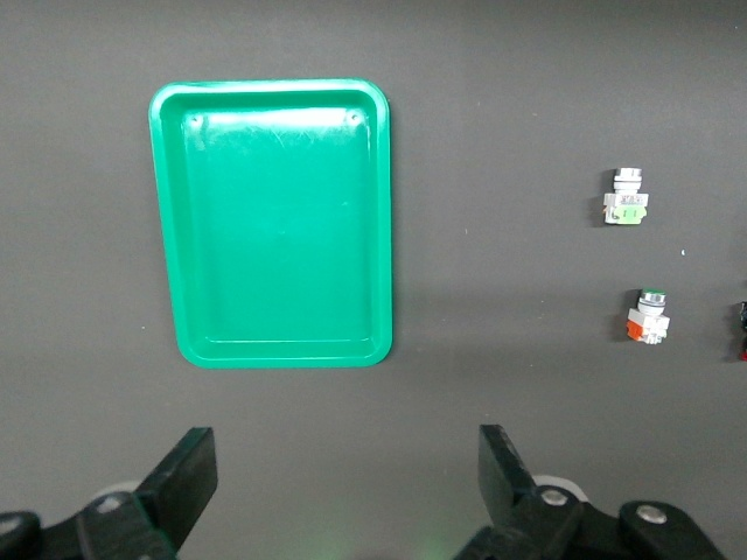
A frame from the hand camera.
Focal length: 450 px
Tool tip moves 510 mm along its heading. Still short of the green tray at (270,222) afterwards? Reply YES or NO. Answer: NO
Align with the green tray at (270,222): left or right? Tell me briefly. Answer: I'm going with left.
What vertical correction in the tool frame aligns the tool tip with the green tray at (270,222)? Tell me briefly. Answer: Approximately 104 mm up.
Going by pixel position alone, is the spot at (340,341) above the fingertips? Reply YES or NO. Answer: YES.
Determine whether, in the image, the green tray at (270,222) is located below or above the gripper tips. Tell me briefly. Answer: The green tray at (270,222) appears above the gripper tips in the image.
